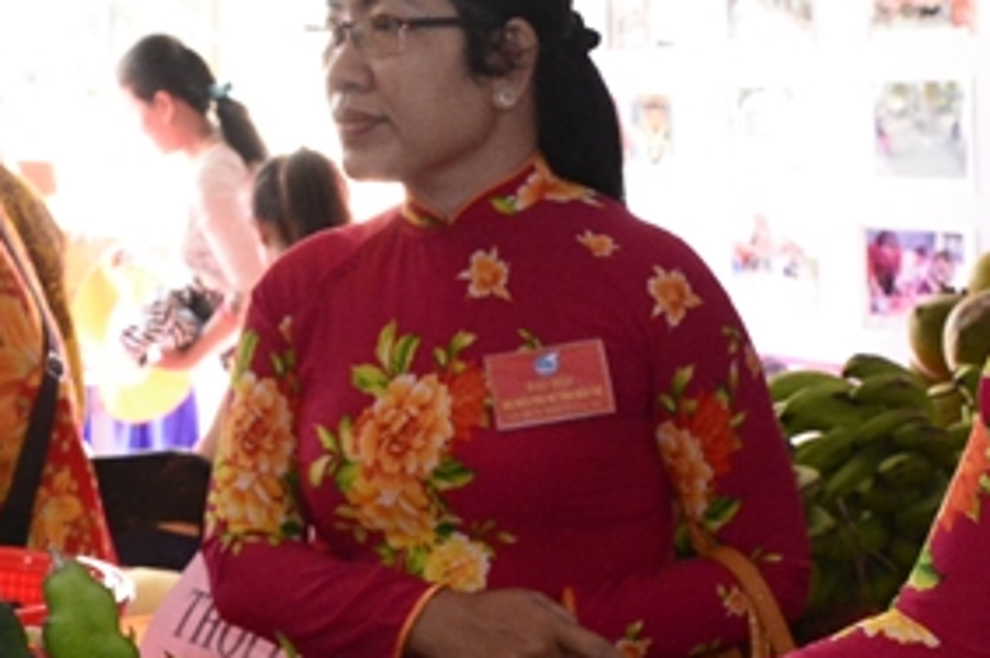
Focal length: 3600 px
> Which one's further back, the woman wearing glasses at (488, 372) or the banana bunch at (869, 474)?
banana bunch
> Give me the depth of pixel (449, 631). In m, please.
2.30
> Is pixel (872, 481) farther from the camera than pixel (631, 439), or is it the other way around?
pixel (872, 481)
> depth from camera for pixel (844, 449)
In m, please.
2.86
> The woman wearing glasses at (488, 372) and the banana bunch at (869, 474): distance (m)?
0.57
